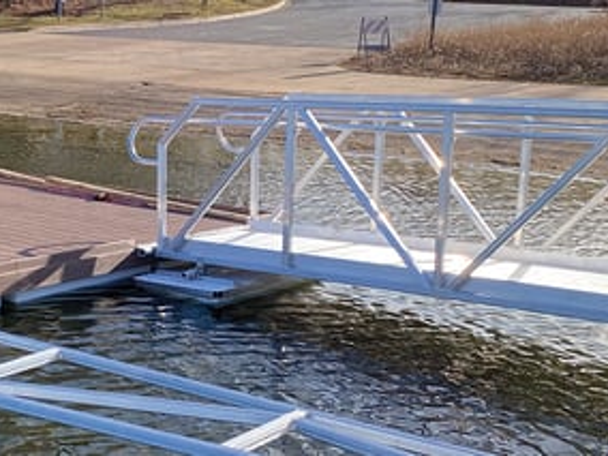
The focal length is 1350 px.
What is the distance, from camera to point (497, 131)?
891 cm

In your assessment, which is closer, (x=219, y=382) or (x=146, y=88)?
(x=219, y=382)

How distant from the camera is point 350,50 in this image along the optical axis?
110ft

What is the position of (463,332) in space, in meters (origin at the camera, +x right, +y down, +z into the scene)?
(1.09, 0.72, 9.55)

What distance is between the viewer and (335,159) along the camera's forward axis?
8.81m

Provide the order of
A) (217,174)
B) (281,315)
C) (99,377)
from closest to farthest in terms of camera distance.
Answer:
(99,377) < (281,315) < (217,174)

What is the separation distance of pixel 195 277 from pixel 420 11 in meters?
36.4

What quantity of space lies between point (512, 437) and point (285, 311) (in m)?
2.88

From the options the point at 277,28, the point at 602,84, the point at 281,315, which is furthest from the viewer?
the point at 277,28

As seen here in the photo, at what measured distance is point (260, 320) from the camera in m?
9.73

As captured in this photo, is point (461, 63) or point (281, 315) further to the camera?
point (461, 63)

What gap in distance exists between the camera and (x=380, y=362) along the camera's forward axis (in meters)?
8.73

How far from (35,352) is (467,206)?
142 inches

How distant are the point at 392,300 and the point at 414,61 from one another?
1979 cm

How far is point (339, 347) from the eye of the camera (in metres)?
9.06

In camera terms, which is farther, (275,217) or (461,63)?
(461,63)

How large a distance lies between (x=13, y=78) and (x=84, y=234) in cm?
1820

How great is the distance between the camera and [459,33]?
3243 centimetres

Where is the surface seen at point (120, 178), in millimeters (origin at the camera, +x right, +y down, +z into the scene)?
(-2291, -620, 16862)

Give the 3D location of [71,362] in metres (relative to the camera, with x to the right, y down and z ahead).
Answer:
(-1.39, 0.81, 8.05)

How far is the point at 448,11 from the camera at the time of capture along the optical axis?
44904 millimetres

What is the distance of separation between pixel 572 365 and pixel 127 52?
25.2 m

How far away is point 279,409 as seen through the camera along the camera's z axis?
21.3ft
